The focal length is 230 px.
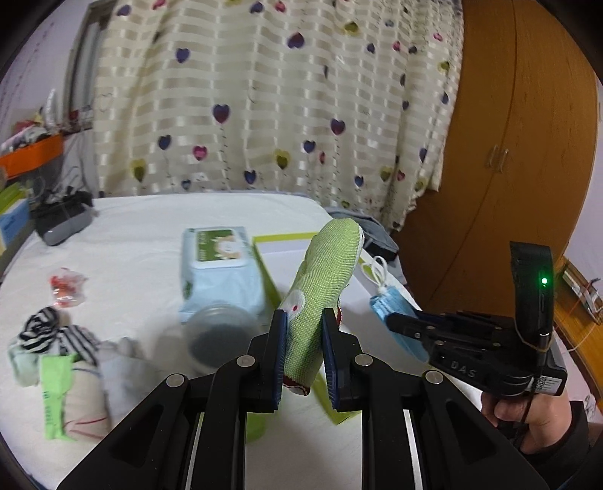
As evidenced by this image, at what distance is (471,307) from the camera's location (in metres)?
0.775

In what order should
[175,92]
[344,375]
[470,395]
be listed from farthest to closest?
[175,92], [470,395], [344,375]

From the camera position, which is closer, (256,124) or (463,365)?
(463,365)

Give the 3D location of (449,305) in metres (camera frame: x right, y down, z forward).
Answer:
(0.678, 0.229, 0.885)

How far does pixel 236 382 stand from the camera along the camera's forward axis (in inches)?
2.63

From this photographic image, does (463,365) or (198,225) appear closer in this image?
(463,365)

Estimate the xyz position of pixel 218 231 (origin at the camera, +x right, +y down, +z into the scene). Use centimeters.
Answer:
(-11.0, -3.2, 29.4)

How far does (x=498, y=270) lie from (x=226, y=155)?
1.073 meters

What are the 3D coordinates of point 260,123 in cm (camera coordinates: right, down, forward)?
(-12.5, -40.8, 62.5)

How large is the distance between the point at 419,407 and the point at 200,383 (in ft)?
0.259

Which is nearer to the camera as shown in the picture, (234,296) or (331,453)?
(331,453)

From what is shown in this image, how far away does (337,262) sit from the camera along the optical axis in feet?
0.448

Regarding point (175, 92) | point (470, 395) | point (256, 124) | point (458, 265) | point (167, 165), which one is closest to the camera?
point (470, 395)

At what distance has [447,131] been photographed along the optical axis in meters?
0.765

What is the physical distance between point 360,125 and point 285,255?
0.673m

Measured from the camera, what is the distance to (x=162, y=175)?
57.9 cm

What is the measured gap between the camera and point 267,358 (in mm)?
84

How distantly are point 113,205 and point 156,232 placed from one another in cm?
19.7

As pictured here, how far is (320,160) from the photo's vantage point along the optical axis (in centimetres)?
80.9

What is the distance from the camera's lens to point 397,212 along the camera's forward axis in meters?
1.004

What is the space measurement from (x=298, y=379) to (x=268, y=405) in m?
0.041

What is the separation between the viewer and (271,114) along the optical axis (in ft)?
2.074

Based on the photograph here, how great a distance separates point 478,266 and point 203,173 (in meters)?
1.082
